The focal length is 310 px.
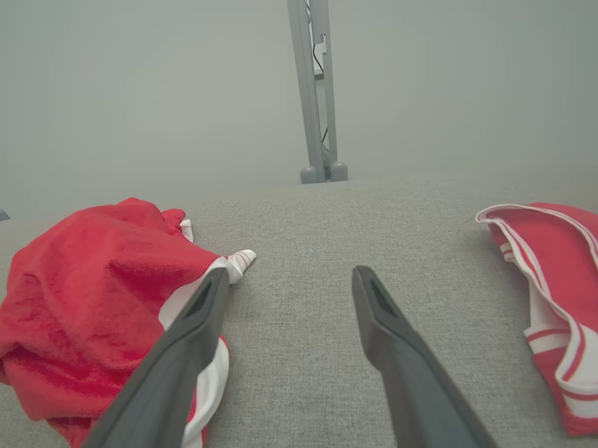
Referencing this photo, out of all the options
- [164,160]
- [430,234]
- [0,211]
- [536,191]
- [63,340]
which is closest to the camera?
[63,340]

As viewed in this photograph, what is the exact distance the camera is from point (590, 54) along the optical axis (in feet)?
1.925

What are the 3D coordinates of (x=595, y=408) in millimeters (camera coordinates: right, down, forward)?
(141, 87, 137)

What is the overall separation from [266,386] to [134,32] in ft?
2.364

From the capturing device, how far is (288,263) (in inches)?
10.80

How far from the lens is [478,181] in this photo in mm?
372

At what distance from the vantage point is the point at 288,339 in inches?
8.22

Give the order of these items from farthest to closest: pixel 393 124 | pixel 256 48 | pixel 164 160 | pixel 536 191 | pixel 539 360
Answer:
1. pixel 164 160
2. pixel 393 124
3. pixel 256 48
4. pixel 536 191
5. pixel 539 360

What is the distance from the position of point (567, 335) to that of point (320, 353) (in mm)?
141

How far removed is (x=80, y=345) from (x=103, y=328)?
0.044 ft

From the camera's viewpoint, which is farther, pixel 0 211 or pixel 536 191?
pixel 0 211

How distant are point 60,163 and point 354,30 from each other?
78.4 centimetres

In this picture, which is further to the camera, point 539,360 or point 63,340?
point 539,360

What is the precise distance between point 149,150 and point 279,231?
590 millimetres

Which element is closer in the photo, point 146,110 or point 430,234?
point 430,234

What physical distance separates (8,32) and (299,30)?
614mm

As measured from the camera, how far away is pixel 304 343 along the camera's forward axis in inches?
8.07

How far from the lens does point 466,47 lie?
0.605m

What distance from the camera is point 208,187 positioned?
79.7 cm

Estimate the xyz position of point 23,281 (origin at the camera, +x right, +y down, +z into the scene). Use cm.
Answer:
(-15.2, 3.1, 15.7)

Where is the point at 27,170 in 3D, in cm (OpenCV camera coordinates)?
(-74.4, -14.8, 80.5)

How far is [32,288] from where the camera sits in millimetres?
157

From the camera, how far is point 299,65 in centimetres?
64.7
